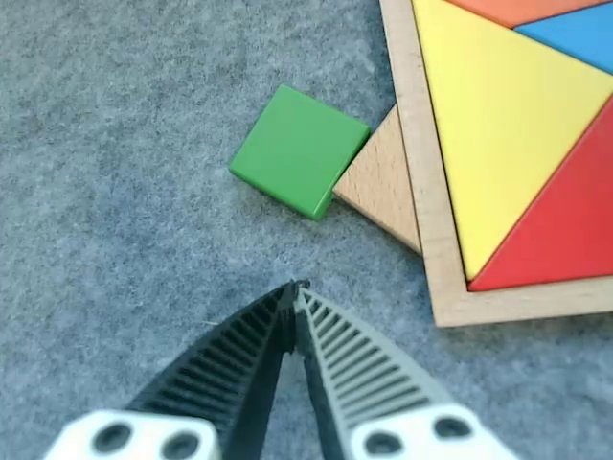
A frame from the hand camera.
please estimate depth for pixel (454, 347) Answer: 132 millimetres
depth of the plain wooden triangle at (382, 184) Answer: 137 millimetres
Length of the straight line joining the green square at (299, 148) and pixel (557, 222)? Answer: 80 millimetres
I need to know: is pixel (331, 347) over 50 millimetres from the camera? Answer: Yep
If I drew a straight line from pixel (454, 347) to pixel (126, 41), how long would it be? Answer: 178 millimetres
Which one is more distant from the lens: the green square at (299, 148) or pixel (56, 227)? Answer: Pixel (56, 227)
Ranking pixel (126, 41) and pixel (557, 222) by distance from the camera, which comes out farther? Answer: Pixel (126, 41)
